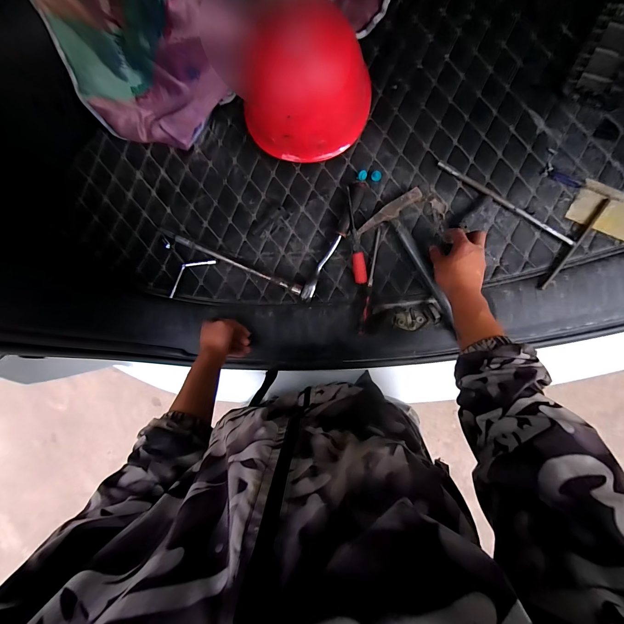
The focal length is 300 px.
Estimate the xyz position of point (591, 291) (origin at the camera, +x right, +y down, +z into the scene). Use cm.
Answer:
(48.8, -3.6, 53.1)

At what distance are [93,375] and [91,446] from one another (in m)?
0.47

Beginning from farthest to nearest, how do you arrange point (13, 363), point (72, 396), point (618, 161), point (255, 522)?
point (72, 396) → point (618, 161) → point (13, 363) → point (255, 522)

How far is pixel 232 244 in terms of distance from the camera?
0.61 m

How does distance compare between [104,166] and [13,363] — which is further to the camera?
[104,166]

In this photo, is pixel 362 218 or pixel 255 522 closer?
pixel 255 522

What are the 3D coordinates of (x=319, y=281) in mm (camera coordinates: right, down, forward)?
(15, -60, 595)

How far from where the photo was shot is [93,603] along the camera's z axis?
0.690 feet

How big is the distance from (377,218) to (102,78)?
543mm

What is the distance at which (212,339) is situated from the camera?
535mm

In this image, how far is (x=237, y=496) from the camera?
235mm

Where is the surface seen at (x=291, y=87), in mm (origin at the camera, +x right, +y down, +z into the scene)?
(-30, -330, 449)

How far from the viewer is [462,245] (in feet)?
1.57

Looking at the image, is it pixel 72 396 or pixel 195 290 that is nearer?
pixel 195 290

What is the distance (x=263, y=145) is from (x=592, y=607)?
0.67 m

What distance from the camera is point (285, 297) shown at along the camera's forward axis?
60.6cm

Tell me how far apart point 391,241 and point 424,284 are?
0.335 ft

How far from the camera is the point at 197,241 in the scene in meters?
0.61

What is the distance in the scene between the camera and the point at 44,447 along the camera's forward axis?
1513 millimetres

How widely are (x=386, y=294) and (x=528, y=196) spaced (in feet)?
1.00

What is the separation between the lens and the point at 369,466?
0.27m

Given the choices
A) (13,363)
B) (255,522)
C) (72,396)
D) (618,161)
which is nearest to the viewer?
(255,522)

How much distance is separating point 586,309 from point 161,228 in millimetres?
802
